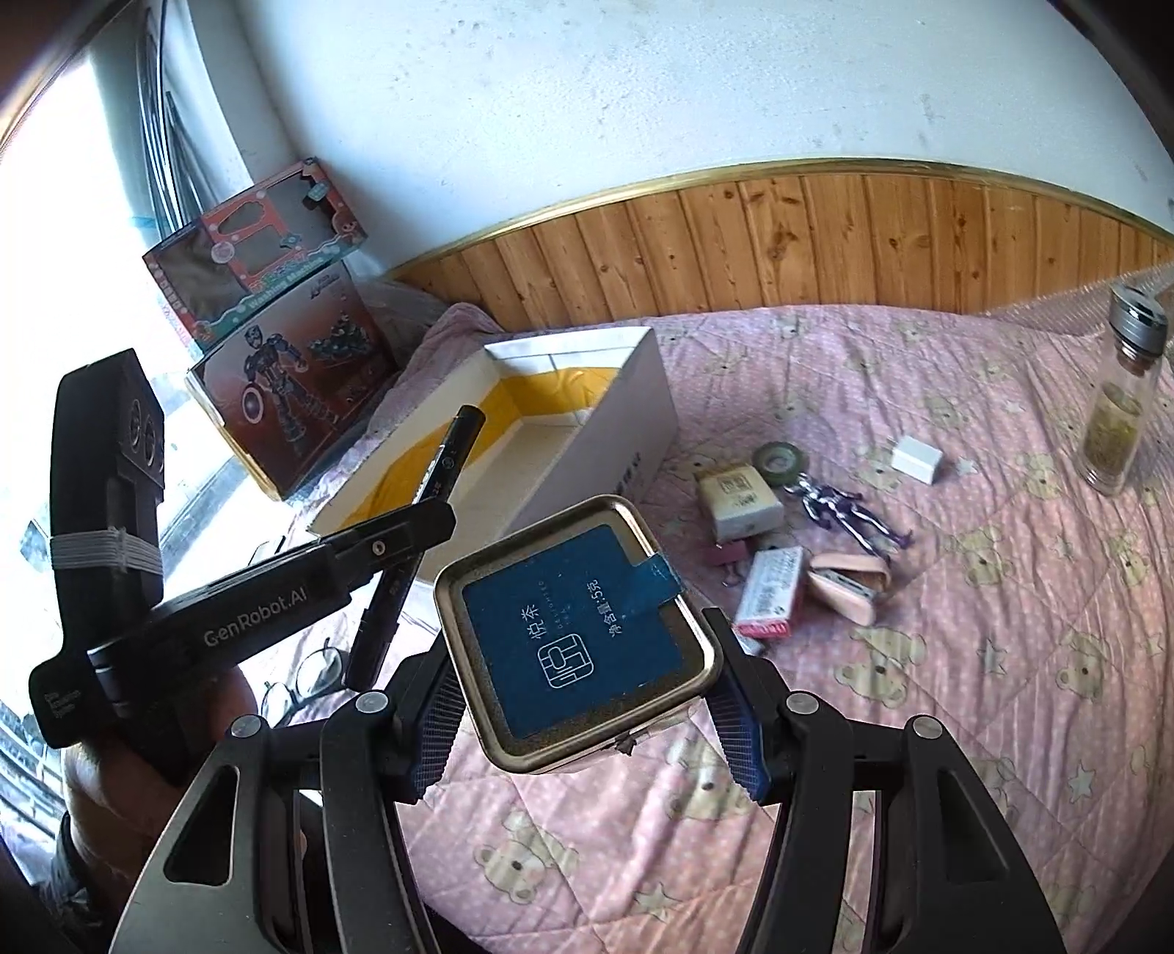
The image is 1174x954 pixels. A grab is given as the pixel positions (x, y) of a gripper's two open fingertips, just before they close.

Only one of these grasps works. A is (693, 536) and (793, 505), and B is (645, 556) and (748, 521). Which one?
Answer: A

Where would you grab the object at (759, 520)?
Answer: [[687, 520], [788, 500]]

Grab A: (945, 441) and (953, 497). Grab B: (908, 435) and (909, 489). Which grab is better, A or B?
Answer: B

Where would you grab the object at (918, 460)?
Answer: [[882, 452], [948, 481]]

